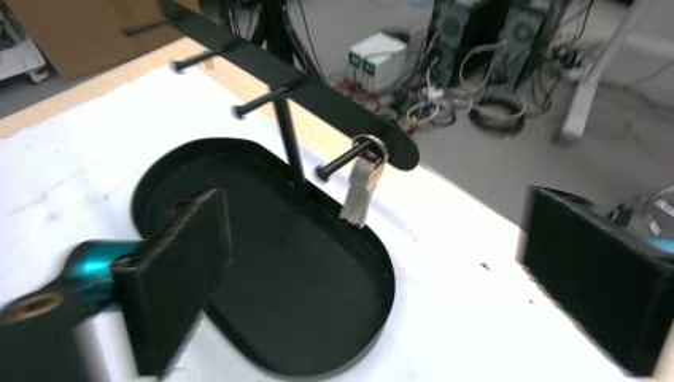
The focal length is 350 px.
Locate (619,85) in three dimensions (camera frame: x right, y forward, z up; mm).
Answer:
(1308, 1587, 487)

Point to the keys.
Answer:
(361,187)

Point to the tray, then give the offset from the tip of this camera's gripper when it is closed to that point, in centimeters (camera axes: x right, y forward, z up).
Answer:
[263, 263], offset (-7.9, 22.0, -6.4)

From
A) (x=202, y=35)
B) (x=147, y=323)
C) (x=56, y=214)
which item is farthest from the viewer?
(x=56, y=214)

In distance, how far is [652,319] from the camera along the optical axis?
6.0 cm

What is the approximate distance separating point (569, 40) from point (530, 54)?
517mm

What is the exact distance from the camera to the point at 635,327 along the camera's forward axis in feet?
0.206

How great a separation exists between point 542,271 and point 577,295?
1.2 centimetres

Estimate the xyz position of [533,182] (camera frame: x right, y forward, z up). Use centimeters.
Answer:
(72.7, 127.1, 3.0)

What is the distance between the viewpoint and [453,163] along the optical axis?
1338 mm

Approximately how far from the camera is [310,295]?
12.32 inches

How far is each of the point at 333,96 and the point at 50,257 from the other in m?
0.343

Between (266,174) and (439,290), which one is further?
(266,174)

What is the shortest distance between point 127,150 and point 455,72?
141.2 cm

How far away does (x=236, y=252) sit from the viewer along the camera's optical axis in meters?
0.341

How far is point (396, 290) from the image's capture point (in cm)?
31.5

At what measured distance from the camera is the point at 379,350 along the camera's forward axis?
0.929ft

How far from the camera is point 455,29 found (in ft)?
4.461

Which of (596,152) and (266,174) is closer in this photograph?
(266,174)
